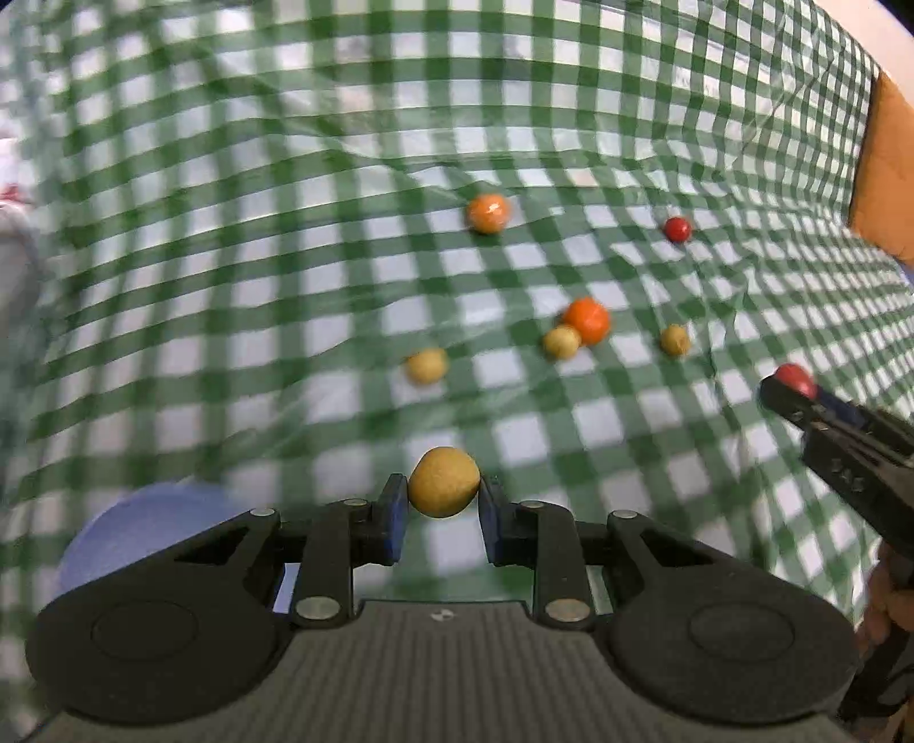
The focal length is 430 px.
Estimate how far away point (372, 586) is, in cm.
22.4
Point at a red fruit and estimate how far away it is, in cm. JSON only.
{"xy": [792, 375], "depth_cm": 19.6}
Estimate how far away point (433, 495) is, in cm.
13.4
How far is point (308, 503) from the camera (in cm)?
24.8
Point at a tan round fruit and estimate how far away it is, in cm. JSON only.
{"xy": [445, 475], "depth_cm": 13.6}
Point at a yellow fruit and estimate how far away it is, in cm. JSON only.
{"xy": [563, 342], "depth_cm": 30.8}
